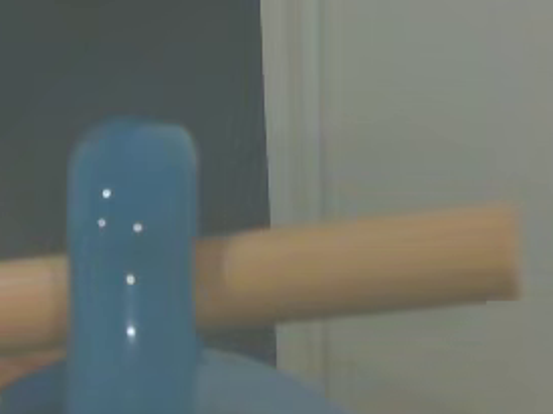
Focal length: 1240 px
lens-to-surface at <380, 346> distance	0.93 m
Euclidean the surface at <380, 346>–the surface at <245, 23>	1.41 m
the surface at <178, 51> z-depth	2.19 m
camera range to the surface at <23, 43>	2.24 m
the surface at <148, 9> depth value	2.32 m
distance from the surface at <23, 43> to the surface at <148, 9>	0.25 m
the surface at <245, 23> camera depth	2.26 m
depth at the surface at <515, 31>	0.72 m
